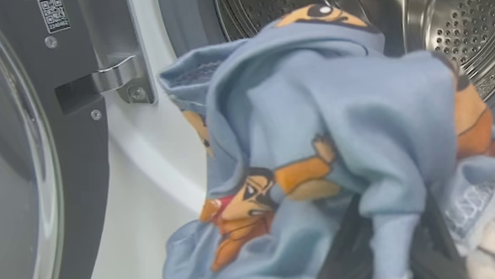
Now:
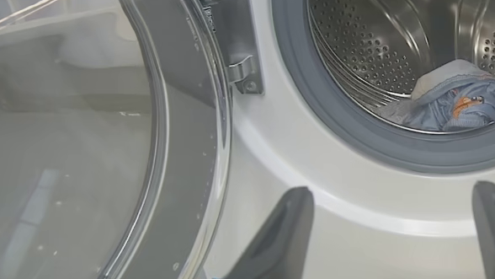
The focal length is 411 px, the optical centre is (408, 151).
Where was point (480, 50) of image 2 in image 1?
[431, 41]
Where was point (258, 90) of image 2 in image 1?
[147, 98]
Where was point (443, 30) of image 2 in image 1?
[390, 19]
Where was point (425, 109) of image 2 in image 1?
hidden
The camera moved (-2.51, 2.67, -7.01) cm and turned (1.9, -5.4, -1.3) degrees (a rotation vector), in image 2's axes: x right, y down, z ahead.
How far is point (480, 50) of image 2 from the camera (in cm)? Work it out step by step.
In image 1: (431, 41)
Lens distortion: small
Corrected for the turn = (431, 41) rotated by (-1.9, 5.4, 1.3) degrees = (472, 55)
Disparity in x = 472 - 480 = -8 px, too small to triangulate
Depth by eye ≈ 74.1 cm
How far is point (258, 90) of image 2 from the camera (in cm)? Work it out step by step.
In image 1: (147, 98)
Lens distortion: too large to triangulate
Depth by eye ≈ 41.8 cm
